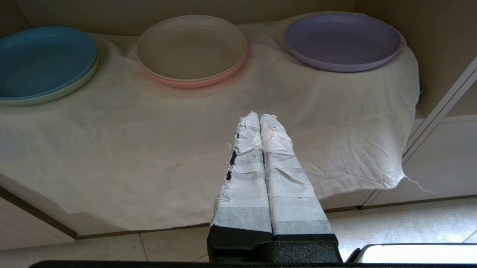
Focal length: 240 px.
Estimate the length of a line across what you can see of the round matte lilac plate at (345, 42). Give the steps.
Physical size ≈ 19.8 cm
Endpoints: (286, 42), (400, 42)
Size in pixels = 400 - 286 = 114 px
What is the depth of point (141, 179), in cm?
38.0
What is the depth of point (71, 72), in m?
0.431
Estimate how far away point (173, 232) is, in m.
0.746
